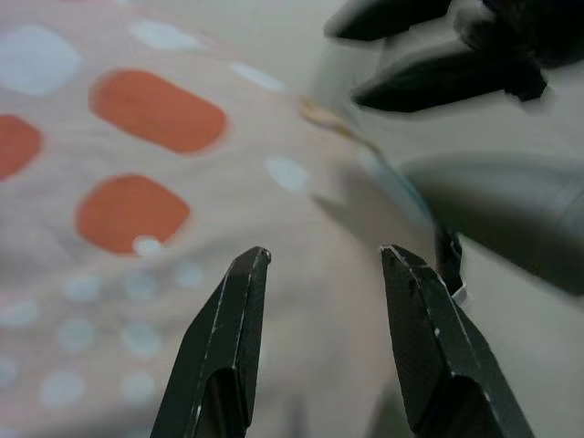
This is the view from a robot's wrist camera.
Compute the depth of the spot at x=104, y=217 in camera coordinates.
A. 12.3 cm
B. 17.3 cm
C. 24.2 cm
B
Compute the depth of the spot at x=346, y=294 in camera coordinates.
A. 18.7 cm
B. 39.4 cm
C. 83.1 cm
A
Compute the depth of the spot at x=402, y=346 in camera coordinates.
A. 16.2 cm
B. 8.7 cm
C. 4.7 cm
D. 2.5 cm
B
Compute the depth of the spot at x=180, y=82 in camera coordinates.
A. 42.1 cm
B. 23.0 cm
B
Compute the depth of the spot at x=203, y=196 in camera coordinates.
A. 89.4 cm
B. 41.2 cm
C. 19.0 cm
C
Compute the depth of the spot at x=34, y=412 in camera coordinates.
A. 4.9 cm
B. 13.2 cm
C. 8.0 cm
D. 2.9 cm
B
